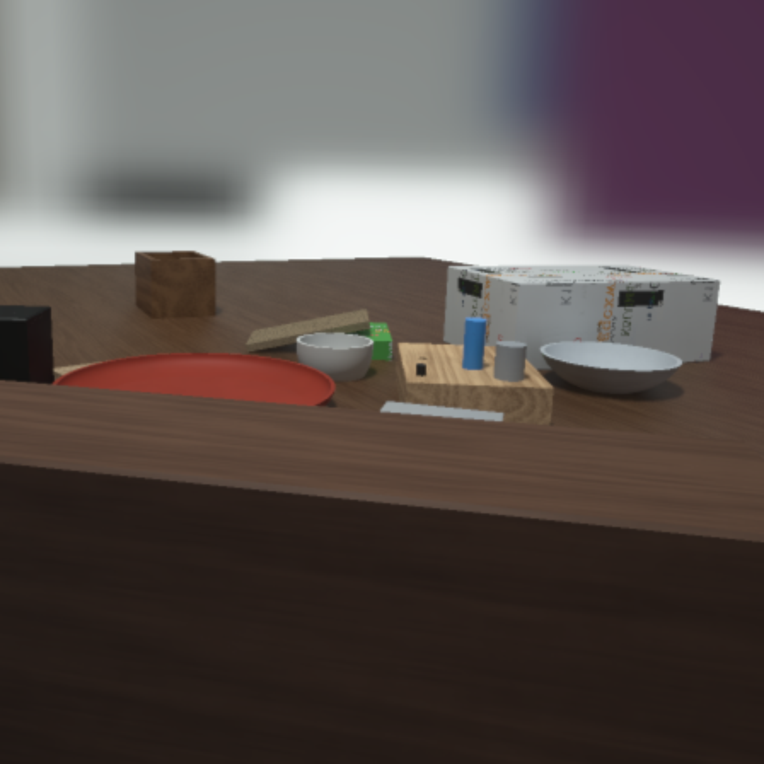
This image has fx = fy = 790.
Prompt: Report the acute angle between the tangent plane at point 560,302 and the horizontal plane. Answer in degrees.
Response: 90 degrees

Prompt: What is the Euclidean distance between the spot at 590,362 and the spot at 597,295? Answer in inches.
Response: 2.0in

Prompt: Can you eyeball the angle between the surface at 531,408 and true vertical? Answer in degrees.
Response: 0 degrees

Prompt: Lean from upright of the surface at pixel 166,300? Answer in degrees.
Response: 0 degrees

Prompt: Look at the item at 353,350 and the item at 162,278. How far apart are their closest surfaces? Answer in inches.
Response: 8.7in

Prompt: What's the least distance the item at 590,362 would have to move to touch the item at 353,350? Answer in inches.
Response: 4.5in

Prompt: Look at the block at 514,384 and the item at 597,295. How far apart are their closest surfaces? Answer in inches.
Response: 1.6in

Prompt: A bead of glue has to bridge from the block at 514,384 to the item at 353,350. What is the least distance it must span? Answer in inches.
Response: 0.7in

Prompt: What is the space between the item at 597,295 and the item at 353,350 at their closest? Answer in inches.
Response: 4.0in

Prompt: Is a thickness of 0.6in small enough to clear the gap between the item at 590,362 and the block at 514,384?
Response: yes

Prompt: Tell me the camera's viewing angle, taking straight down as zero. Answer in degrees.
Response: 76 degrees

